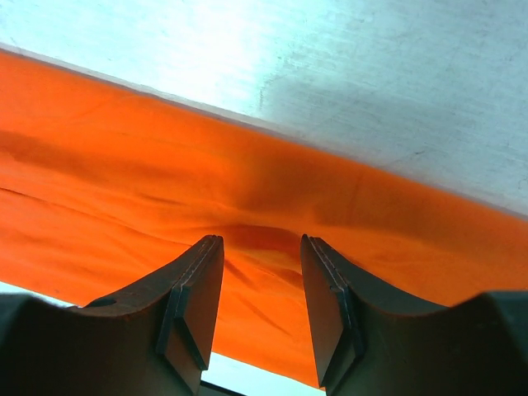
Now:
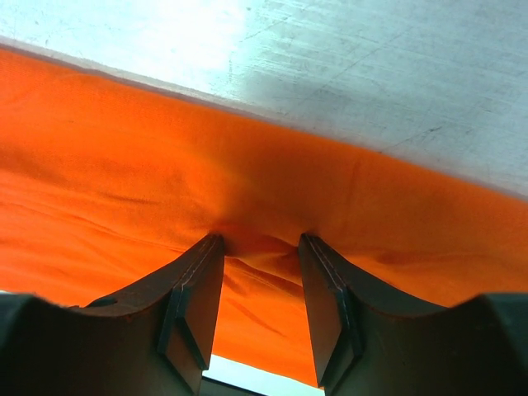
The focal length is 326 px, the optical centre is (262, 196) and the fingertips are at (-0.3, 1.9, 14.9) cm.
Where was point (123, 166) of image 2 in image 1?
[161, 171]
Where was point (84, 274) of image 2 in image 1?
[110, 271]
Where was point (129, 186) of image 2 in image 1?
[164, 188]
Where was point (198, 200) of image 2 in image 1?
[221, 201]
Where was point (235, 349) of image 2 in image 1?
[240, 349]
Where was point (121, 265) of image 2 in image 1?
[146, 262]
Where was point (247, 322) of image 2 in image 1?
[255, 319]
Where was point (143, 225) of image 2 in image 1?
[171, 224]
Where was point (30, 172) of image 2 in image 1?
[78, 176]
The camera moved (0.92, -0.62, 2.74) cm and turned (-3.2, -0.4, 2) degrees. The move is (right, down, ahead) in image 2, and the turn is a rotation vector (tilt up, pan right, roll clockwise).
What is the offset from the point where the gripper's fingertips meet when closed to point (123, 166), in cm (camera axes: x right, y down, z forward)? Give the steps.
In image 1: (161, 171)
Lens distortion: small
Without the rotation = (161, 171) rotated by (3.2, 0.4, -2) degrees = (162, 156)
Parallax in x = 162 - 123 = 39 px
Pixels from centre = 162 - 262 = -100 px
Depth = (focal length * move right - pixels from centre * move ahead) / parallax = (326 * 0.92 - (-100) * 2.74) / 39 = (299.92 - (-274)) / 39 = 573.92 / 39 = 14.7 cm
Right of the camera = (x - centre x) * depth / focal length = (123 - 262) * 14.7 / 326 = -6.3 cm
Down from the camera = (y - centre y) * depth / focal length = (166 - 196) * 14.7 / 326 = -1.4 cm
From the fingertips = (right, down, depth) - fingertips = (-6.3, -1.4, 14.7) - (-0.3, 1.9, 14.9) = (-6.0, -3.3, -0.2) cm
If I closed now, would that point be between the fingertips? no
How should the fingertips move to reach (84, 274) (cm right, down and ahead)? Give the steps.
In image 1: (110, 271)
Lens distortion: small
Without the rotation = (110, 271) rotated by (3.2, 0.4, -2) degrees = (117, 257)
Parallax in x = 117 - 84 = 33 px
Pixels from centre = 117 - 262 = -145 px
Depth = (focal length * move right - pixels from centre * move ahead) / parallax = (326 * 0.92 - (-145) * 2.74) / 33 = (299.92 - (-397.3)) / 33 = 697.22 / 33 = 21.1 cm
Right of the camera = (x - centre x) * depth / focal length = (84 - 262) * 21.1 / 326 = -11.5 cm
Down from the camera = (y - centre y) * depth / focal length = (274 - 196) * 21.1 / 326 = 5.0 cm
From the fingertips = (right, down, depth) - fingertips = (-11.5, 5.0, 21.1) - (-0.3, 1.9, 14.9) = (-11.2, 3.1, 6.2) cm
If I closed now, would that point be between the fingertips? no
